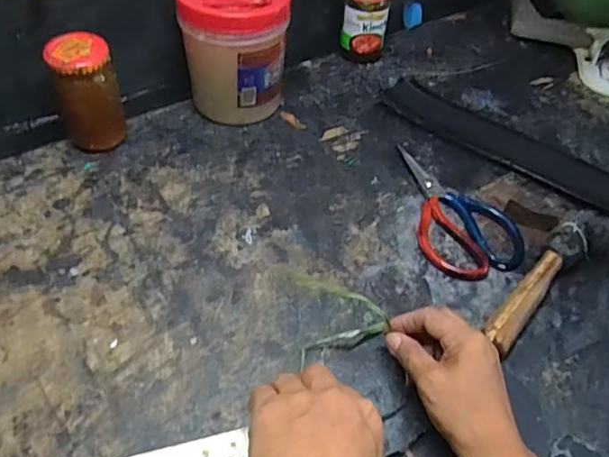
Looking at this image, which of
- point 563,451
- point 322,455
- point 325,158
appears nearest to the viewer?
point 322,455

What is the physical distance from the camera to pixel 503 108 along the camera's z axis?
69.2cm

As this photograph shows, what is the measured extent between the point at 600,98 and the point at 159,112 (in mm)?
595

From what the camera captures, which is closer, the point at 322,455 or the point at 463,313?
the point at 322,455

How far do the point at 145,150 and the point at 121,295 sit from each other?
0.642 feet

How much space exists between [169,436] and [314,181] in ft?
0.983

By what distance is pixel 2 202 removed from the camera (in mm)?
530

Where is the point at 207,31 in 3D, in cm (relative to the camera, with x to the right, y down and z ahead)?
(-10.0, -20.2, 54.0)

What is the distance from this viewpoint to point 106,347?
431mm

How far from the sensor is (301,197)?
559 millimetres

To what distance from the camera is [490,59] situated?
2.530 feet

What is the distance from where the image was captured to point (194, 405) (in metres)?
0.403

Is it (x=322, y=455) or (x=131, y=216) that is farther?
(x=131, y=216)

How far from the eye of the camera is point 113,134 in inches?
22.48

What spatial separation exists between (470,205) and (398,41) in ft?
1.129

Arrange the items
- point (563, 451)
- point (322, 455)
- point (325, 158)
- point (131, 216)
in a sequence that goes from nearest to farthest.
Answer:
point (322, 455) → point (563, 451) → point (131, 216) → point (325, 158)

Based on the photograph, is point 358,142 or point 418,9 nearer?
point 358,142

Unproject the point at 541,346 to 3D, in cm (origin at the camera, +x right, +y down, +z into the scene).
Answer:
(20.7, 10.3, 45.5)

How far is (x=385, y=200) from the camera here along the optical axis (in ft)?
1.857

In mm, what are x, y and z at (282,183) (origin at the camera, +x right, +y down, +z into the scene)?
(-24, -49, 571)

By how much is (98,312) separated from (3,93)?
0.960 feet

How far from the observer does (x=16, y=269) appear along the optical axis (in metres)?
0.478

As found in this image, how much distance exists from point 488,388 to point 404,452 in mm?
84
